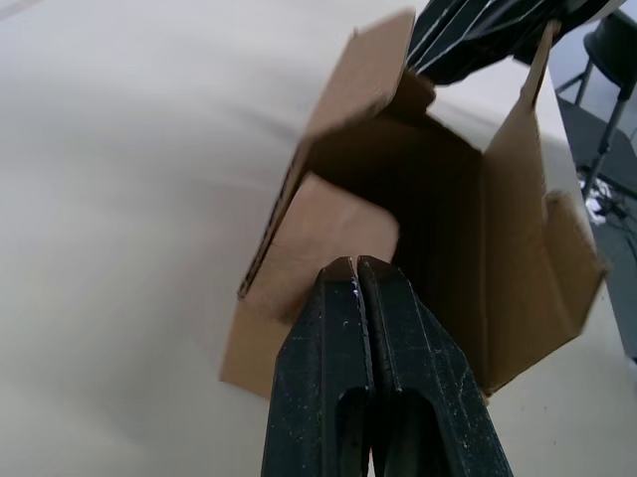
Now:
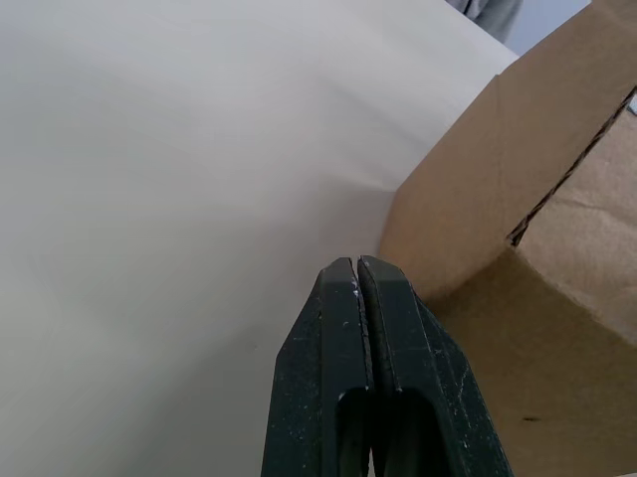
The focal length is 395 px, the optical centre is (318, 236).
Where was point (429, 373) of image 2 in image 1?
on the gripper
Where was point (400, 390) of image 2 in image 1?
on the gripper
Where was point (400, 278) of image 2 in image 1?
on the gripper
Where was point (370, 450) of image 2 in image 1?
on the gripper
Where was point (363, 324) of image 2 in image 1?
on the gripper
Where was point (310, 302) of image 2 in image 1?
on the gripper
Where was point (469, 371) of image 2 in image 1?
on the gripper
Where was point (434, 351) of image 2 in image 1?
on the gripper
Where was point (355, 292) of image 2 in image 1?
on the gripper
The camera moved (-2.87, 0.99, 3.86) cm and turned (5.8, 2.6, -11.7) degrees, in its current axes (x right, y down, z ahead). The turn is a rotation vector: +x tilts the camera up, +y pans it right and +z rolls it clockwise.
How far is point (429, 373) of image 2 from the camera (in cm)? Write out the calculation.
In image 1: it moves with the camera, so can't triangulate
Depth ≈ 5.8 cm
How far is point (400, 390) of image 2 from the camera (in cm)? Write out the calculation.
In image 1: it moves with the camera, so can't triangulate
Depth ≈ 5.6 cm
